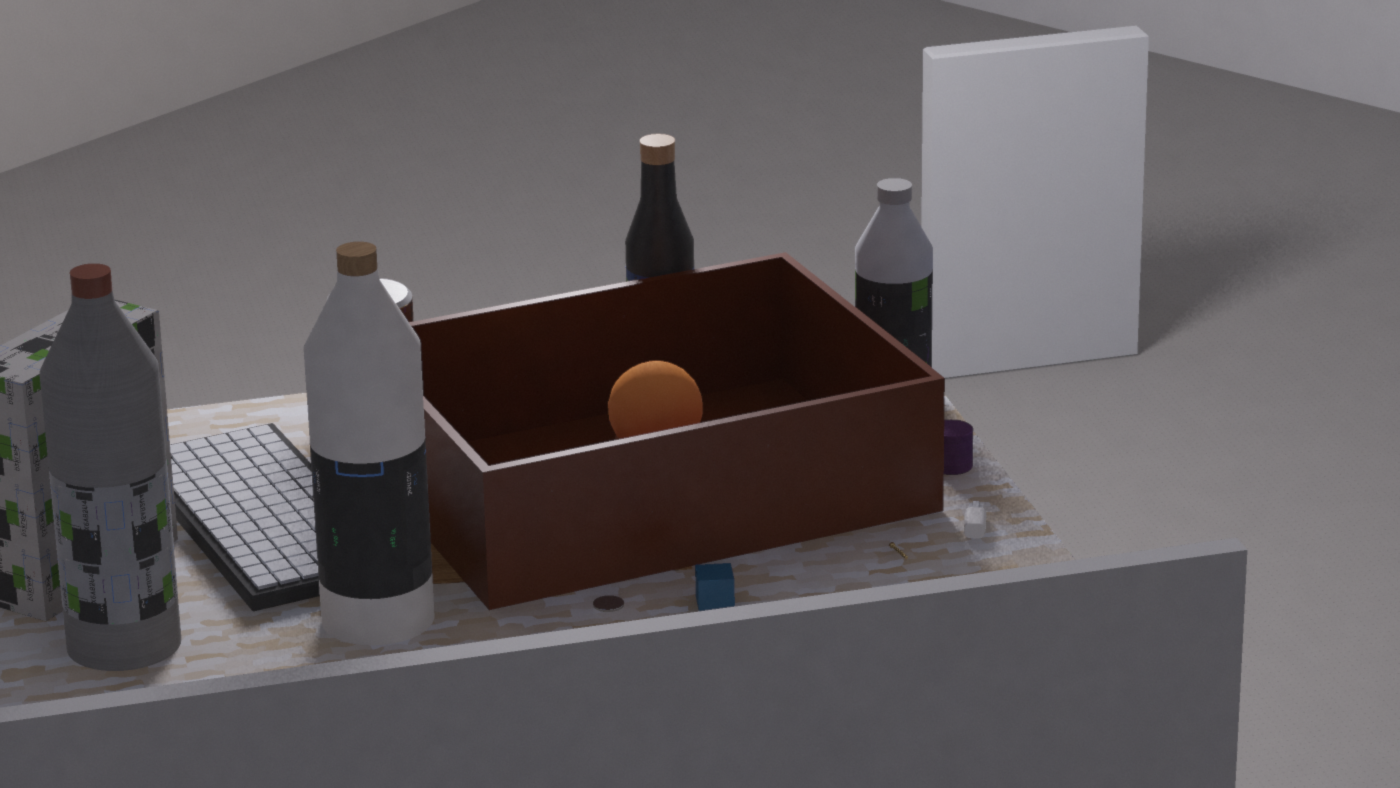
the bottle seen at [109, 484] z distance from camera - 2.74 m
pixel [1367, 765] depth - 4.41 m
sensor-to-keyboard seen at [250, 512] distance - 3.01 m
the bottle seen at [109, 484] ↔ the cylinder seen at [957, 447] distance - 0.74 m
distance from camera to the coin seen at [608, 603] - 2.88 m
